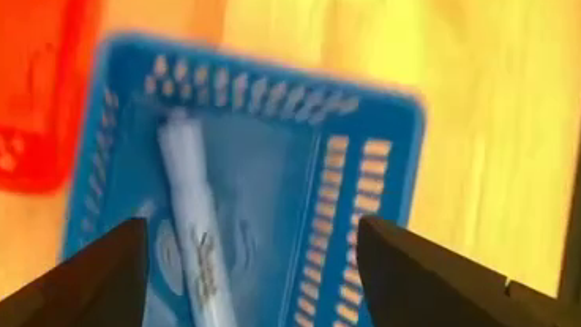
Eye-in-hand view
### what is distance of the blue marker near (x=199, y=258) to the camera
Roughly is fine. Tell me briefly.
Close to 204 mm.

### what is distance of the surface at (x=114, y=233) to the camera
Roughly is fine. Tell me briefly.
Close to 93 mm.

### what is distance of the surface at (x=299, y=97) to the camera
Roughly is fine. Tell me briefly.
Close to 187 mm.

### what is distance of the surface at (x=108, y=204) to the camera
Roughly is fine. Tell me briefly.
Close to 199 mm.

